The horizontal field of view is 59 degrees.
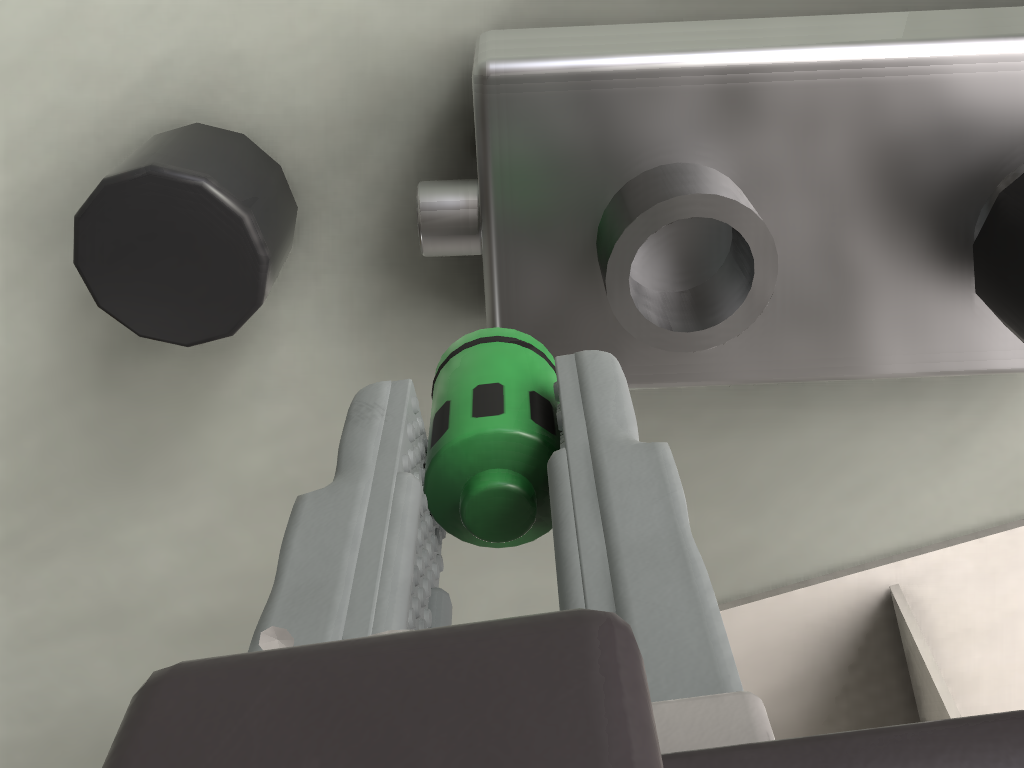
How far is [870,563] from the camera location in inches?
12.07

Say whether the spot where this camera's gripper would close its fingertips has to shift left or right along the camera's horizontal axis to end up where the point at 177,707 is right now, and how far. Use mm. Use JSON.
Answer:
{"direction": "left", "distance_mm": 17}

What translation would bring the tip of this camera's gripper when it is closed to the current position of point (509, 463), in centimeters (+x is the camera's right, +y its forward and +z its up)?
(0.2, -1.7, -0.3)

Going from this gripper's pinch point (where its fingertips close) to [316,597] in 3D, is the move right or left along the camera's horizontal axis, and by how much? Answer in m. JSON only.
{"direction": "left", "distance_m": 0.020}

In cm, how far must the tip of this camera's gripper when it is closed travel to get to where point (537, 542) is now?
14.9

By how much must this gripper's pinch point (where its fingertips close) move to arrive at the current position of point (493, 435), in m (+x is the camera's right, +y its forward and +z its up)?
(0.000, -0.018, 0.001)

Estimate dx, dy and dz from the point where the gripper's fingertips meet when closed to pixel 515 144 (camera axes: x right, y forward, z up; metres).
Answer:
(0.003, 0.033, 0.059)

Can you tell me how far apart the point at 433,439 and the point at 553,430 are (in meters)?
0.019

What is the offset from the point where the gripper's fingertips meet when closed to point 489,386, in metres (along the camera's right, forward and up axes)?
(-0.001, -0.008, 0.008)

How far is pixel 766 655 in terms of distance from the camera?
12.78 inches

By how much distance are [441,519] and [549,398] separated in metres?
0.027

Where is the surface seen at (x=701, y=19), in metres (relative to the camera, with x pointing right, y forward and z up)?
(0.045, 0.219, 0.087)

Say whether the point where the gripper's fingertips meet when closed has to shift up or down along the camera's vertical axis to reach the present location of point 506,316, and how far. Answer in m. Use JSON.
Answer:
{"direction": "up", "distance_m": 0.024}

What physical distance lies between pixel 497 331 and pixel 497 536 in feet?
0.137

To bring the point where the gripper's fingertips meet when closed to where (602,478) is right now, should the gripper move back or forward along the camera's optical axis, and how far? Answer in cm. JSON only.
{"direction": "back", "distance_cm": 4.1}

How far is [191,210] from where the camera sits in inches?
7.98

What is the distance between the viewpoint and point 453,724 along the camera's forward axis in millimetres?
49

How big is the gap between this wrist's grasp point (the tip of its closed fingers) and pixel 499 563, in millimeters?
155

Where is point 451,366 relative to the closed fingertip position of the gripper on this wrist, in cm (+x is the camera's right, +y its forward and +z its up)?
(-0.8, 0.5, 1.2)

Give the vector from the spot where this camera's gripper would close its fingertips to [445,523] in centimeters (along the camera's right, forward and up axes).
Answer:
(-0.8, -1.0, -1.4)
